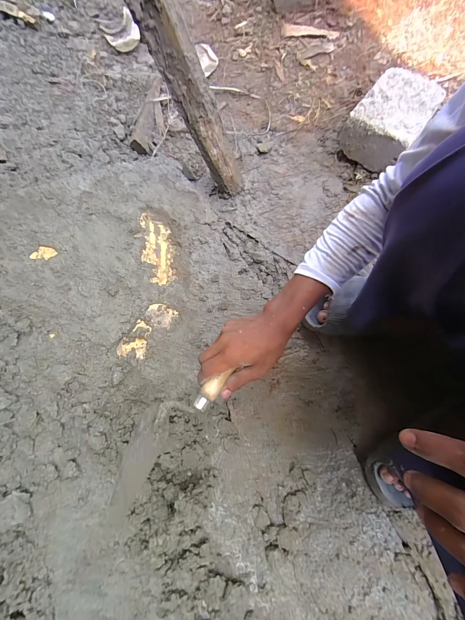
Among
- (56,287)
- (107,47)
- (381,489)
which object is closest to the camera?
(381,489)

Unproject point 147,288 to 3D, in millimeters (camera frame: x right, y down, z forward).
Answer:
(-173, -43, 549)

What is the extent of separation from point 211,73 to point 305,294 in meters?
0.846

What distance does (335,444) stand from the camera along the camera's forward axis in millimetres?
484

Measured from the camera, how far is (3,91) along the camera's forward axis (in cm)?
75.1

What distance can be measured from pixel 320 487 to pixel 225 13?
4.433 feet

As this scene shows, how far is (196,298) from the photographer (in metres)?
0.559

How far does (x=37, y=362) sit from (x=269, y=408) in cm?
41.6

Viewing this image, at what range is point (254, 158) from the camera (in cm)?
73.5

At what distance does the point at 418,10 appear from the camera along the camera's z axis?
77.9 centimetres

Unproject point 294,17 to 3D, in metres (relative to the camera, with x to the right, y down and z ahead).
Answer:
(0.190, -0.896, 0.839)

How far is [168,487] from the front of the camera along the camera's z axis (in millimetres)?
411

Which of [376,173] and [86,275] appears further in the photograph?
[376,173]

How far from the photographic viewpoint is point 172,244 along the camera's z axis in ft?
1.963

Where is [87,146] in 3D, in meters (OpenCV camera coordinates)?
(-0.375, -0.424, 0.700)

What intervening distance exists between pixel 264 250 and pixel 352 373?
327 mm

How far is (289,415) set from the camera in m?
0.494

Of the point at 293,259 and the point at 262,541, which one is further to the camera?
the point at 293,259

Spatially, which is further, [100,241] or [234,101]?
[234,101]

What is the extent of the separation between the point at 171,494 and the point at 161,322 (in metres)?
0.291

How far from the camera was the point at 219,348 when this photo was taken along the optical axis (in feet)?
1.212

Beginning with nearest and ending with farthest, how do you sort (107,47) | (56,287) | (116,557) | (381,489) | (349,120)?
1. (116,557)
2. (381,489)
3. (56,287)
4. (349,120)
5. (107,47)

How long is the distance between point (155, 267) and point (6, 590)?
533 millimetres
